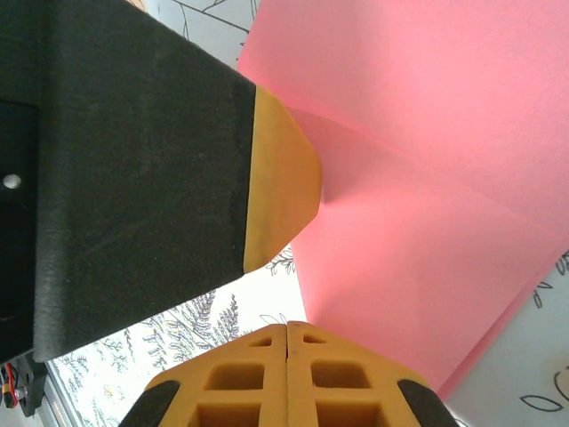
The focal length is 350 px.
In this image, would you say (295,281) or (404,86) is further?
(295,281)

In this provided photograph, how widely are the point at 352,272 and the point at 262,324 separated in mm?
44

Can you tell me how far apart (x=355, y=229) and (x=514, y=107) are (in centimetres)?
4.6

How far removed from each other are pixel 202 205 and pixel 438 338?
67 millimetres

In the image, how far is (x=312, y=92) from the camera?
0.101m

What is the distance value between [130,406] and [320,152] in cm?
19.1

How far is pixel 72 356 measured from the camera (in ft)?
0.816

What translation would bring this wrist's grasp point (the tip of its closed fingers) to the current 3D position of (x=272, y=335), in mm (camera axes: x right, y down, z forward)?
(-4, -5, -11)

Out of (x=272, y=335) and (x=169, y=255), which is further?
(x=272, y=335)

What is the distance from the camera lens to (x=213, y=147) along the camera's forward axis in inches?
2.38

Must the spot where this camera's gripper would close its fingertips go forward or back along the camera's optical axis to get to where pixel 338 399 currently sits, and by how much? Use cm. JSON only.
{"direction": "back", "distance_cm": 3.5}

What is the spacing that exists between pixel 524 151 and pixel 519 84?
14 millimetres

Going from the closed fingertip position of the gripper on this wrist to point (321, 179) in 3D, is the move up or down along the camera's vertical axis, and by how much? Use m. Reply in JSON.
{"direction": "up", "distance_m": 0.043}

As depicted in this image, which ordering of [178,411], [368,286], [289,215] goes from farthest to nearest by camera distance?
[368,286]
[289,215]
[178,411]

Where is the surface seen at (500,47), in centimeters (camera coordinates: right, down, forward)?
(4.4, -3.4, 7.2)

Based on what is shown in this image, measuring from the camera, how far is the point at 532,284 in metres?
0.073

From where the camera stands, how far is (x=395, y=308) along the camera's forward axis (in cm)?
9.3

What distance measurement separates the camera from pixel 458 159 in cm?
7.9

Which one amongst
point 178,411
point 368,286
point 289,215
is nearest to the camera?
point 178,411

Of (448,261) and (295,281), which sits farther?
(295,281)

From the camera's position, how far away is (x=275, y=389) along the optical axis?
2.41 inches

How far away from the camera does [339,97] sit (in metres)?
0.096

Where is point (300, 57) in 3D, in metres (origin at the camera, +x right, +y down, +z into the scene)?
(0.004, -0.045, 0.102)

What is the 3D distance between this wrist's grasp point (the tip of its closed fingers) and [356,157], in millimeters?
52

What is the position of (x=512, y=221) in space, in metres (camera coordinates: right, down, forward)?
(0.048, 0.002, 0.074)

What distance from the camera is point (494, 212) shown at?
7.6 cm

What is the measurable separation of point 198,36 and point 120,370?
0.608 ft
